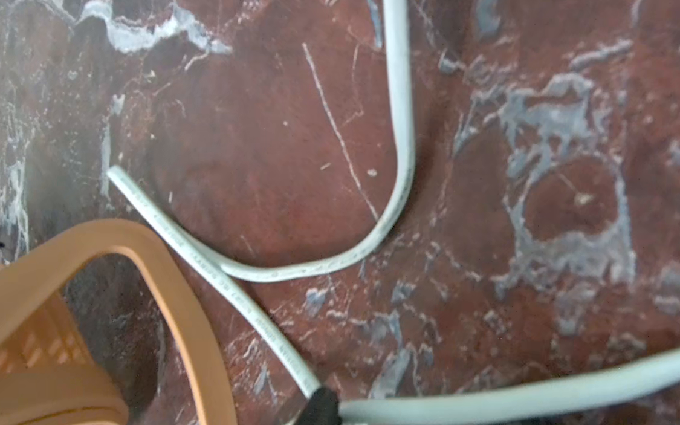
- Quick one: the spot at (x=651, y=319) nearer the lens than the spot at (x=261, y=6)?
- Yes
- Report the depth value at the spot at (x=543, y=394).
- Roughly 8.7 centimetres
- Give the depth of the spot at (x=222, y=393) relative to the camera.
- Roughly 16.5 centimetres
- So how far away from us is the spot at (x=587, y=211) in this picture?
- Roughly 7.8 centimetres
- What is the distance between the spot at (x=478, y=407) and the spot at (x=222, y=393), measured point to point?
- Roughly 10.2 centimetres
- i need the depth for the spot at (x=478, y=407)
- Roughly 9.7 centimetres
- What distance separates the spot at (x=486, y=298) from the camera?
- Roughly 9.6 centimetres
